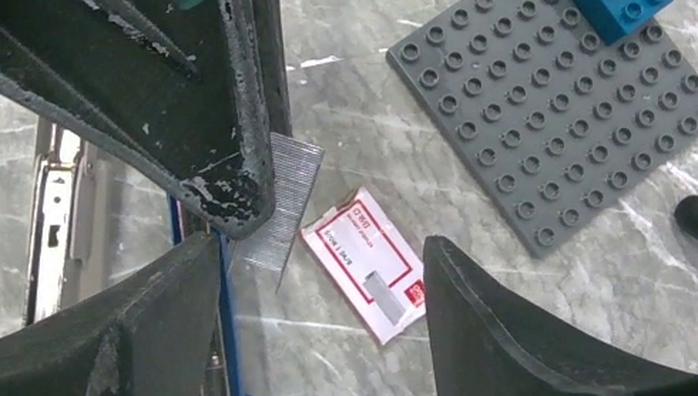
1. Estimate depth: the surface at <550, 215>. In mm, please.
308 millimeters
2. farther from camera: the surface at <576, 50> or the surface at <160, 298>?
the surface at <576, 50>
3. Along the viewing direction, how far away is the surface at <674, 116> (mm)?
317 millimeters
